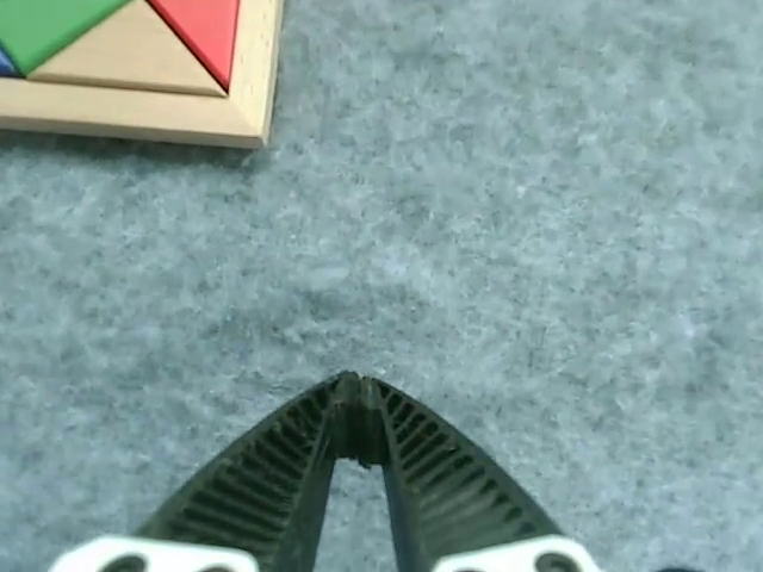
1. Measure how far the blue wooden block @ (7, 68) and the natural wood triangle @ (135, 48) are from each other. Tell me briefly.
Somewhere around 1.2 inches.
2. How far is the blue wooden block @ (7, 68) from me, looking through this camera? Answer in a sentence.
The blue wooden block @ (7, 68) sits about 5.2 inches away.
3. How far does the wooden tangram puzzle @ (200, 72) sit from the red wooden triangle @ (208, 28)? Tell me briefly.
Around 0.5 inches, point to point.
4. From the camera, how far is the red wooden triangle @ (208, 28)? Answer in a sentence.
It's 5.4 inches away.
